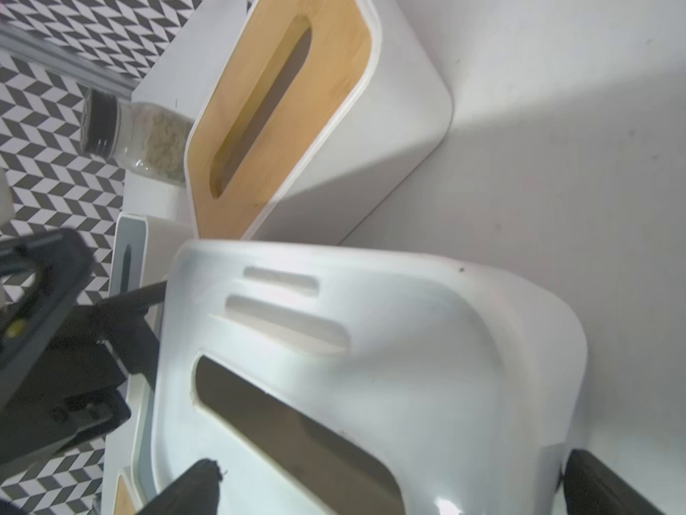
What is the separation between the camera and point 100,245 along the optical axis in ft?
2.172

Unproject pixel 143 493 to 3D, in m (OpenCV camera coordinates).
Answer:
(-0.159, 0.176, 0.271)

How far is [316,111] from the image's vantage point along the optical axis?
0.160 metres

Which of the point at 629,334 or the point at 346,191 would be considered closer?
the point at 629,334

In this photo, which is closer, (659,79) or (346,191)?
(659,79)

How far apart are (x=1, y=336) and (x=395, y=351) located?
121 mm

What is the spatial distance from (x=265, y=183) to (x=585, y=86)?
0.149 metres

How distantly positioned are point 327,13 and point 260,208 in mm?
89

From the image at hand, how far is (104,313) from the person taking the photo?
0.695ft

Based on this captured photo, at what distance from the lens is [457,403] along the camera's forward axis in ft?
0.272

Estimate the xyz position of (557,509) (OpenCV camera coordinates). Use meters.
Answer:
(0.054, 0.059, 0.080)

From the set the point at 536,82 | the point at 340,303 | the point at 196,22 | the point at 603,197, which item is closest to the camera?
the point at 340,303

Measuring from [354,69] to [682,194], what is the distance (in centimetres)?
12.9

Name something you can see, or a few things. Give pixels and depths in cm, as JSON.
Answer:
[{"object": "jar", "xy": [136, 136], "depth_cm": 26.0}]

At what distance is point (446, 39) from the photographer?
189 mm

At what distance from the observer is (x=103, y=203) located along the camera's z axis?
66.9cm

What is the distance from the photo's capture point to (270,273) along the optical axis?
0.134 m

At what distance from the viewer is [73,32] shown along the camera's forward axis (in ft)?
1.893
